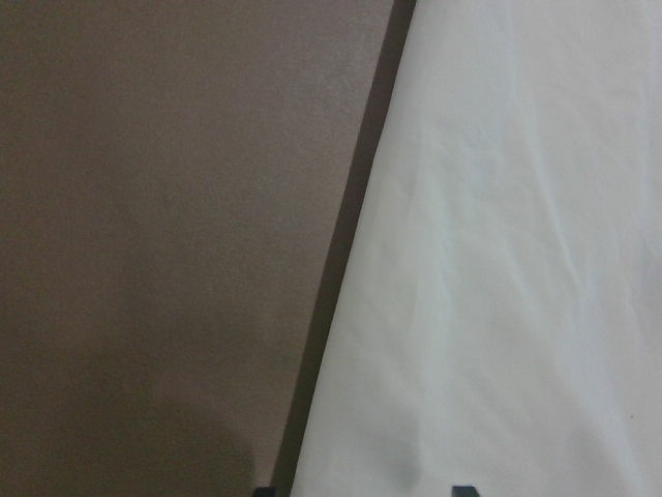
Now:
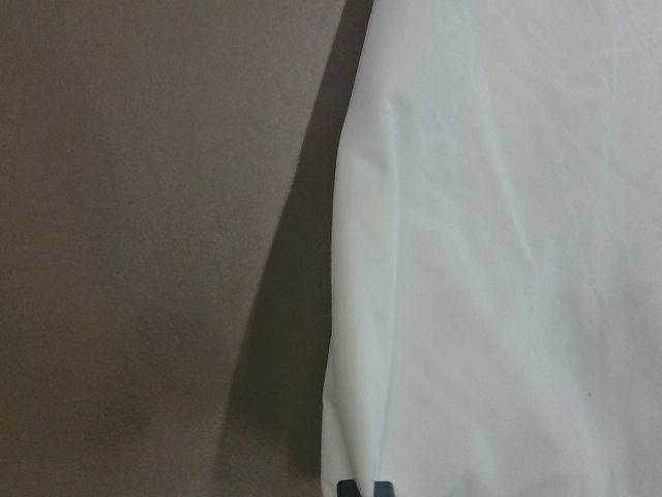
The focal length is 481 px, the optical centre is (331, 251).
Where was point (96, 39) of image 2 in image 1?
[150, 56]
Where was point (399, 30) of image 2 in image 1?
[444, 45]
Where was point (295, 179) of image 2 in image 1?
[343, 198]
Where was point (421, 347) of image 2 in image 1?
[469, 370]
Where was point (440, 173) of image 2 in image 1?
[485, 190]
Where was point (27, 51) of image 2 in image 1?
[82, 68]
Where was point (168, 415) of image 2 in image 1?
[220, 444]
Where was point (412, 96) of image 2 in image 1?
[457, 112]
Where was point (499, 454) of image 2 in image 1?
[545, 480]
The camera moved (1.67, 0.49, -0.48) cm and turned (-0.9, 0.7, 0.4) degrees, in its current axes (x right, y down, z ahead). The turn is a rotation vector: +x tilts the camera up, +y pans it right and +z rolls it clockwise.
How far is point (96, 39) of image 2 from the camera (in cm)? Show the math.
Same point in image 1: (150, 56)
Lens distortion: small
With the camera's turn undone = (150, 56) rotated by (0.9, -0.7, -0.4) degrees = (141, 48)
Shift in x = 141 - 96 = 45 px
Pixels from centre = 141 - 331 = -190 px
Depth = (focal length · move right - pixels from centre · move ahead) / shift = (481 · 1.67 - (-190) · (-0.48)) / 45 = (803.27 - 91.2) / 45 = 712.07 / 45 = 15.8 cm
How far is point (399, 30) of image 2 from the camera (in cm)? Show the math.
Same point in image 1: (444, 45)
Lens distortion: small
With the camera's turn undone = (444, 45) rotated by (0.9, -0.7, -0.4) degrees = (437, 36)
Shift in x = 437 - 399 = 38 px
Pixels from centre = 437 - 331 = 106 px
Depth = (focal length · move right - pixels from centre · move ahead) / shift = (481 · 1.67 - 106 · (-0.48)) / 38 = (803.27 - (-50.88)) / 38 = 854.15 / 38 = 22.5 cm
